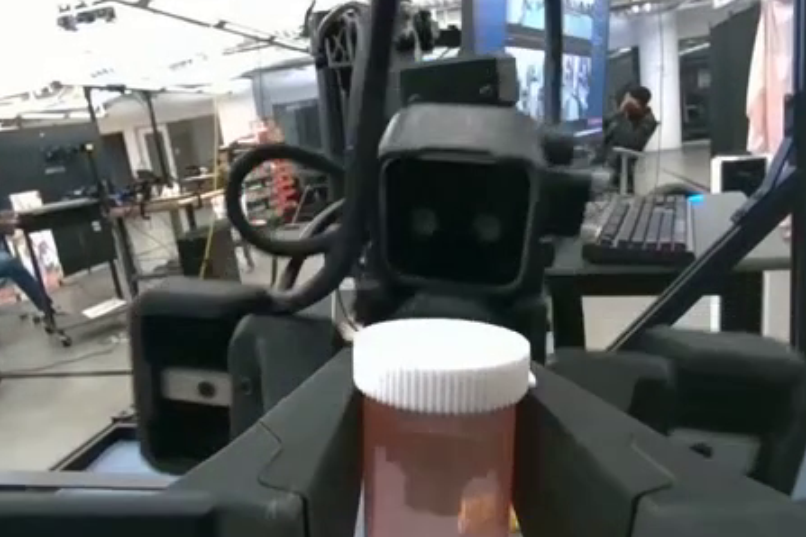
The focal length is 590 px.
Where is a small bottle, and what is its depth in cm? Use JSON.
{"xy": [440, 373], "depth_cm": 8.0}
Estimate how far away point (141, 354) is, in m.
0.17
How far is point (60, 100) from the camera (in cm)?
442.3
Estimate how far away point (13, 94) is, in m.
4.27
